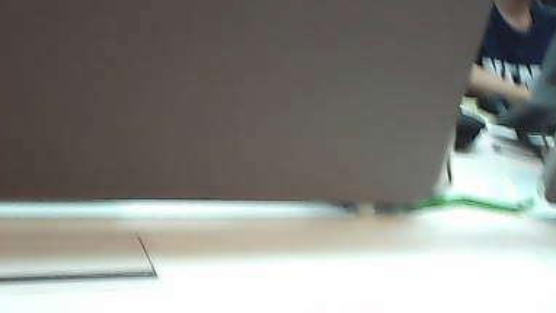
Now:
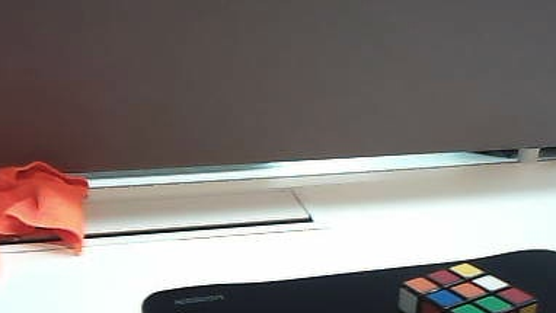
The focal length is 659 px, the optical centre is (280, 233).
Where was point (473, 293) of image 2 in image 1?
out of view
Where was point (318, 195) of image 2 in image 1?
[164, 243]
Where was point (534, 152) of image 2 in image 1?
[369, 207]
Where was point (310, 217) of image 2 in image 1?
[154, 271]
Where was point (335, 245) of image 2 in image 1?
[175, 307]
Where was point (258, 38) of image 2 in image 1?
[115, 83]
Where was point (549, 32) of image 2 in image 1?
[391, 105]
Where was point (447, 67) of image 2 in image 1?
[298, 128]
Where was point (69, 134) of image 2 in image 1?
out of view
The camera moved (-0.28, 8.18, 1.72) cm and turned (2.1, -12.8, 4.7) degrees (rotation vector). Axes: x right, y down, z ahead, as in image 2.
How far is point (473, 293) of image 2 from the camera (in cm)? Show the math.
Same point in image 1: out of view, so can't triangulate
Depth ≈ 38.8 cm
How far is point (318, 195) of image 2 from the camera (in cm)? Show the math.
Same point in image 1: (164, 243)
Lens distortion: small
Corrected for the turn = (164, 243) rotated by (-2.1, 12.8, -4.7) degrees = (314, 270)
Shift in y = 270 - 195 = 75 px
Pixels from centre = 270 - 233 = 37 px
Depth = (focal length × move down - pixels from centre × move ahead) / shift = (659 × 8.18 - 37 × 1.72) / 75 = (5390.62 - 63.64) / 75 = 5326.98 / 75 = 71.0 cm
